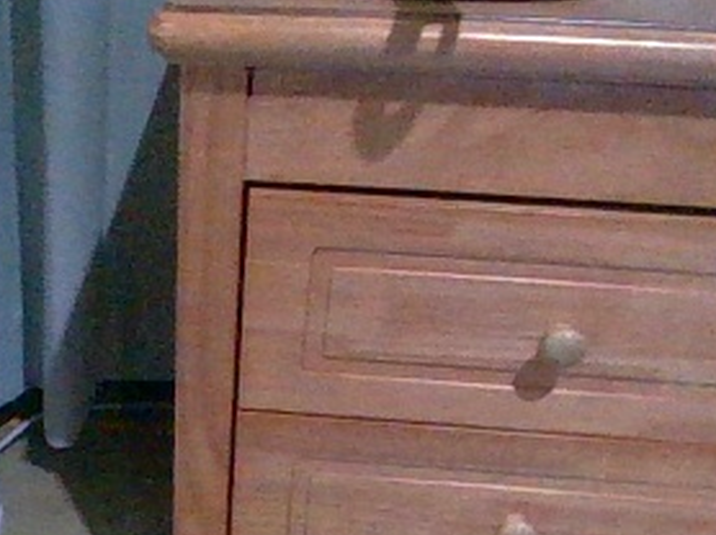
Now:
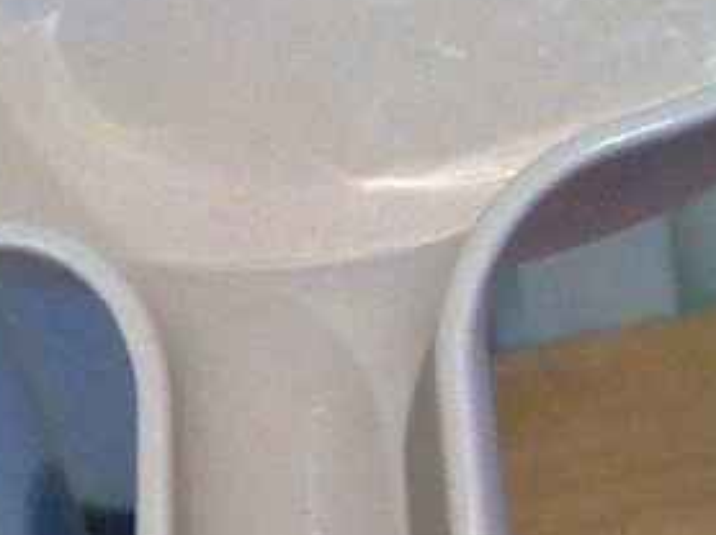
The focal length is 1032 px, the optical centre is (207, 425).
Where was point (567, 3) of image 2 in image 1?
out of view
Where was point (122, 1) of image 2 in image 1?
out of view
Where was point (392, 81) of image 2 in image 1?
out of view
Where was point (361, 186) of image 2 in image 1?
out of view
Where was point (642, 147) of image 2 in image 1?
out of view
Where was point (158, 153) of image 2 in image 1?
out of view
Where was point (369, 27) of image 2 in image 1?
out of view
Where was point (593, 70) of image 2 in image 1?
out of view
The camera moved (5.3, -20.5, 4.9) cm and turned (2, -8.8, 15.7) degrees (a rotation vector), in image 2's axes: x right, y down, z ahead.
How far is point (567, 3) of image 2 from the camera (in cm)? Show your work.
Same point in image 1: out of view, so can't triangulate
Depth by eye ≈ 15.6 cm
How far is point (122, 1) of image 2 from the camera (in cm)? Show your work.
Same point in image 1: out of view, so can't triangulate
Depth by eye ≈ 17.9 cm
